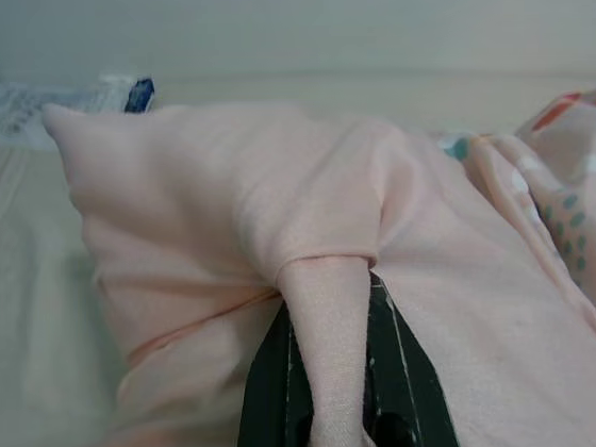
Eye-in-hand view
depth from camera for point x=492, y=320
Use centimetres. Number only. 11.3
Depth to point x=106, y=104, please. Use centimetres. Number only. 78.3
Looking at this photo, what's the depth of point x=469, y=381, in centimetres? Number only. 9.7
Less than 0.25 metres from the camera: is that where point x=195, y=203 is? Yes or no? yes
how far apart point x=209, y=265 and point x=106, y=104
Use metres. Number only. 0.761
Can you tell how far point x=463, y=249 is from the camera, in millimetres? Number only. 126
